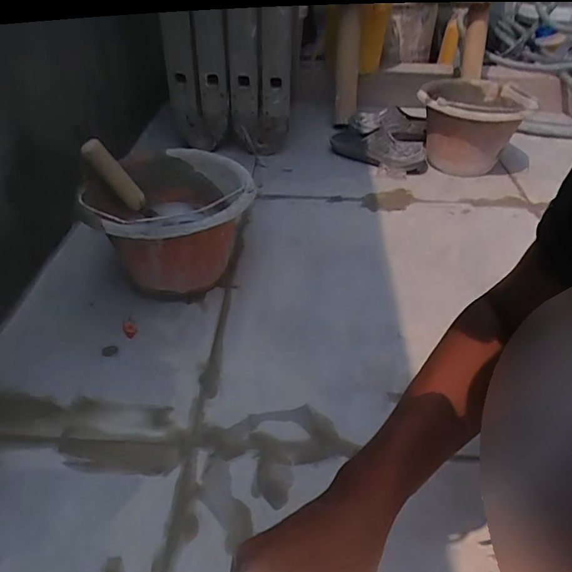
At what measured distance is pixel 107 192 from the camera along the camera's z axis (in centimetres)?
71.0

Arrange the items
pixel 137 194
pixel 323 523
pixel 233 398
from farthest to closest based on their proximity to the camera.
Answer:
1. pixel 137 194
2. pixel 233 398
3. pixel 323 523

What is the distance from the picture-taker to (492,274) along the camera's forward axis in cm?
82.8

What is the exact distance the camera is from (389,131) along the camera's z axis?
1220mm

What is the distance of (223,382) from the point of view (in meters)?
0.616

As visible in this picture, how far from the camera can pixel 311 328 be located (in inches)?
27.96

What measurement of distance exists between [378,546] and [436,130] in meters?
1.046

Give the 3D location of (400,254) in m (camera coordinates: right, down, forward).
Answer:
(0.210, -0.058, 0.860)

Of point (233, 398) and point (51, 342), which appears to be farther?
point (51, 342)

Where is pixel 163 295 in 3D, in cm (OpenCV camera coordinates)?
(-18.6, 1.5, 70.8)

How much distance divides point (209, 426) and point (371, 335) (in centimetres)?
27.8

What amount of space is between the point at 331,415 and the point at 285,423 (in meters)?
0.057

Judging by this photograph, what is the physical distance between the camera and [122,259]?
648mm

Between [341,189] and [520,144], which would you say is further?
[520,144]

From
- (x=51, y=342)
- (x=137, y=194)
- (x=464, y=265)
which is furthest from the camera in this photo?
(x=464, y=265)

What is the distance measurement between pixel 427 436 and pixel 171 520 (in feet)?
0.935

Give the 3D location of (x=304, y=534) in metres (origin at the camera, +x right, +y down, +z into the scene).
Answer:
(0.011, 0.153, 0.288)

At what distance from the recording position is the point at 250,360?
65.2 cm

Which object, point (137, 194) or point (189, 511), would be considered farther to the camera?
point (137, 194)

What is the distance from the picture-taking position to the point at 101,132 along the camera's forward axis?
0.964m

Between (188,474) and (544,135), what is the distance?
1.174 meters

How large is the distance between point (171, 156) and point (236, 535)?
562 mm

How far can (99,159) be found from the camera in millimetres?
658
